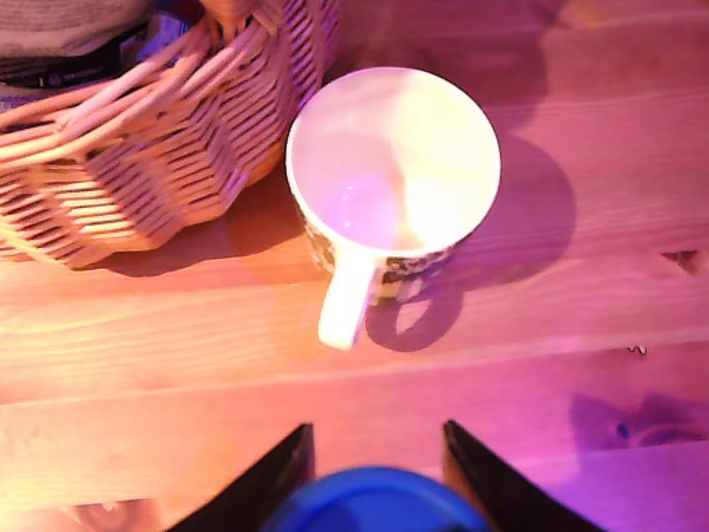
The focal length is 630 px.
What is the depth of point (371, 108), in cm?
26.6
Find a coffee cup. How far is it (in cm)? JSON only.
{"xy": [392, 175], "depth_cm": 31.2}
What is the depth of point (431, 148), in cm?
28.5
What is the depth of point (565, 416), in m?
0.289
